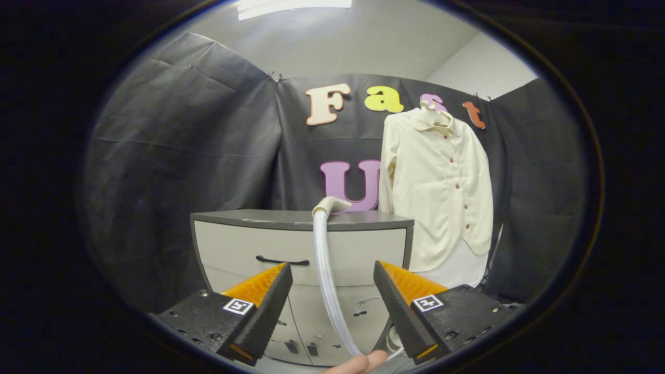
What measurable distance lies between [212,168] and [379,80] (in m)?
1.110

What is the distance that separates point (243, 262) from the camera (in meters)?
0.322

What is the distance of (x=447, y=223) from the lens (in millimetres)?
429

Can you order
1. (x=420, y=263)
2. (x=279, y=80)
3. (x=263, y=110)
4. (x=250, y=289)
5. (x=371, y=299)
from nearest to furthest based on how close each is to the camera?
1. (x=250, y=289)
2. (x=371, y=299)
3. (x=420, y=263)
4. (x=263, y=110)
5. (x=279, y=80)

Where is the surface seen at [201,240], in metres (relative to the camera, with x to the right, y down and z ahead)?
(-0.350, 0.138, 0.322)

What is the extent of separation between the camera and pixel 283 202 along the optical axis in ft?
2.538

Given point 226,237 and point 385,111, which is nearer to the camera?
point 226,237

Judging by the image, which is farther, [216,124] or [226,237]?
[216,124]

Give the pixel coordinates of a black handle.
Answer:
(282, 261)

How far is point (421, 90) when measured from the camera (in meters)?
0.832

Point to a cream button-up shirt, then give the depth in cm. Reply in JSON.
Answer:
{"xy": [442, 187], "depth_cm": 45.3}

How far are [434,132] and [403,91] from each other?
24.26 inches

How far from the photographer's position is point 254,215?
1.406 ft

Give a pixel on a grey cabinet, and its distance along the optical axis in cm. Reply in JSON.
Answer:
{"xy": [243, 243], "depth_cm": 32.4}

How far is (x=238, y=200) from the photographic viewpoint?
65.2 centimetres

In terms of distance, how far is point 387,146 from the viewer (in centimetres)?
48.6

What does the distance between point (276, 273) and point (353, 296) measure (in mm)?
279

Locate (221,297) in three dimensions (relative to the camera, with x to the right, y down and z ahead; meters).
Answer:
(-0.068, 0.070, 0.064)

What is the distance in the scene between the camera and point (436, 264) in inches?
16.03

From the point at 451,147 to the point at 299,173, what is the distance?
69.6 centimetres
